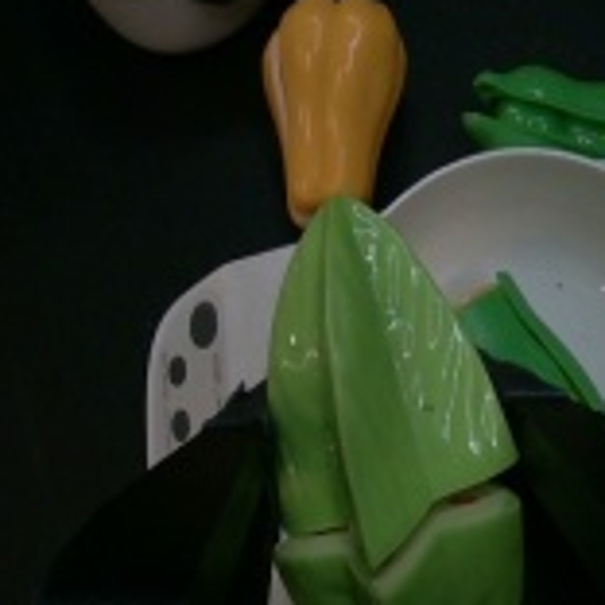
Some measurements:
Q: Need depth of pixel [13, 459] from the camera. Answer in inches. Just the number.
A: 9.5
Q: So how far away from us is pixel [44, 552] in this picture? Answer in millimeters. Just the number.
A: 229
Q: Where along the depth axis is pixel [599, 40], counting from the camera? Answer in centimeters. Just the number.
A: 21.8
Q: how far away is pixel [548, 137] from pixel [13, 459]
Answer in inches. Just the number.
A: 8.4
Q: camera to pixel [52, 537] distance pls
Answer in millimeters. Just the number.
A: 230
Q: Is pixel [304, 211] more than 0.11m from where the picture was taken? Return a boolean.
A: True
